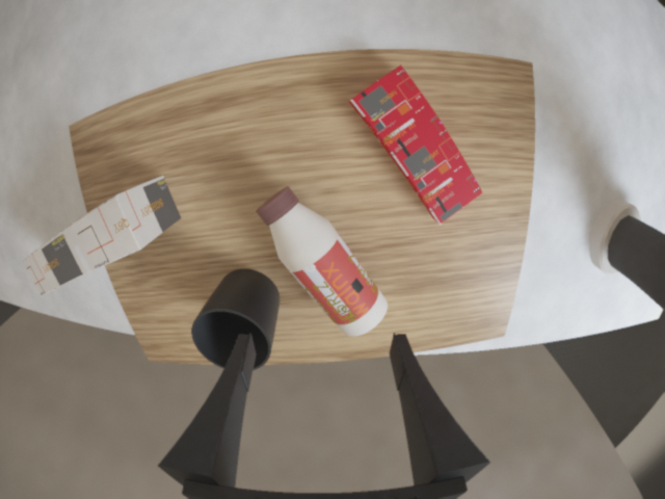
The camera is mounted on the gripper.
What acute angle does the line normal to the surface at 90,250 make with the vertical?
0°
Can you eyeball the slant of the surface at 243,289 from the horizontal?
88°
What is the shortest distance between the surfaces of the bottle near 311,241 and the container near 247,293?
3.0 centimetres
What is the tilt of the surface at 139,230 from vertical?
0°
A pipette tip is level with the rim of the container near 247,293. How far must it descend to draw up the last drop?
6.1 centimetres
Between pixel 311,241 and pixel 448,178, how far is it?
11.1 centimetres
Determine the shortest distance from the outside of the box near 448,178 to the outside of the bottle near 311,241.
6.6 centimetres
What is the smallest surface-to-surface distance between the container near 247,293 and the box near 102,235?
6.3 centimetres
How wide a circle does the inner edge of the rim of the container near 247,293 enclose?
6.0 centimetres
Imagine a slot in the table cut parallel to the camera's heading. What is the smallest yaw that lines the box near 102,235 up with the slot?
74°
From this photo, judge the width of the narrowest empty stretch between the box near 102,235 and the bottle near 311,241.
7.6 centimetres
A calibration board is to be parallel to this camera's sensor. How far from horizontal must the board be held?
24°
